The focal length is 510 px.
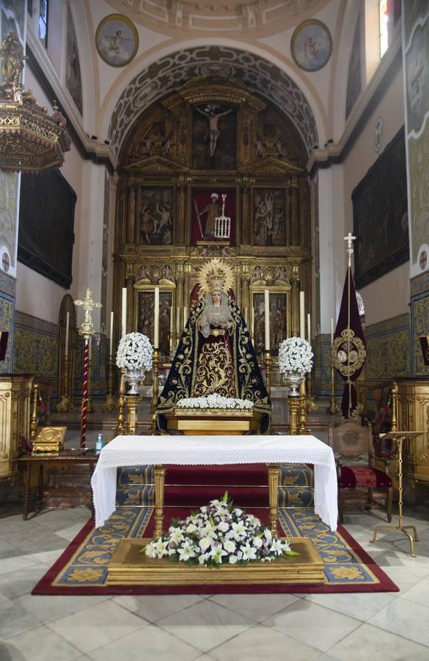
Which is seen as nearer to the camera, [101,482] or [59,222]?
[101,482]

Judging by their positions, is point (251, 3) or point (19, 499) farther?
point (251, 3)

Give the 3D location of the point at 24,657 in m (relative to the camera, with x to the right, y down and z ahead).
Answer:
(-1.06, 1.83, 2.84)

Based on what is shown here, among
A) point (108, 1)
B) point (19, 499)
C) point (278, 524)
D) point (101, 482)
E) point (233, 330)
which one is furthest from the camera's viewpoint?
point (108, 1)

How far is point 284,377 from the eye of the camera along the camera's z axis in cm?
654

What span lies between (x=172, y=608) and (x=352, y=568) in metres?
1.56

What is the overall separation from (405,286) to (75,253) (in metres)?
8.10

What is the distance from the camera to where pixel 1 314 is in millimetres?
6902

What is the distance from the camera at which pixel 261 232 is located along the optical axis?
50.5 feet

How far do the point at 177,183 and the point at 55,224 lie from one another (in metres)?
5.30

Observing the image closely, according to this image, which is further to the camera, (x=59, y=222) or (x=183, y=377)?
(x=59, y=222)

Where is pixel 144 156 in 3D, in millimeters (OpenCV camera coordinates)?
(-2137, -5342, 15570)

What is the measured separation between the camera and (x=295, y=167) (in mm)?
15359

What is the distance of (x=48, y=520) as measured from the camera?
546 centimetres

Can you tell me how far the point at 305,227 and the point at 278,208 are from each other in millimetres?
1020

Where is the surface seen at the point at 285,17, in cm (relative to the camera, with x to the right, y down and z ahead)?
(189, -832, 1351)

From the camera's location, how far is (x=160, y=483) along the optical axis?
14.9 feet

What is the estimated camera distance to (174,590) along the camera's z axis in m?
3.71

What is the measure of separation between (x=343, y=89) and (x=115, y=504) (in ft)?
40.1

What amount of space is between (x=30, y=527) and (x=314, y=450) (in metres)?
3.05

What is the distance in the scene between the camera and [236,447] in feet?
14.5

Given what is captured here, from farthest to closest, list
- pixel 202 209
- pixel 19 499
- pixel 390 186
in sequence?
pixel 202 209, pixel 390 186, pixel 19 499

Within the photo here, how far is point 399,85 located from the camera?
961cm
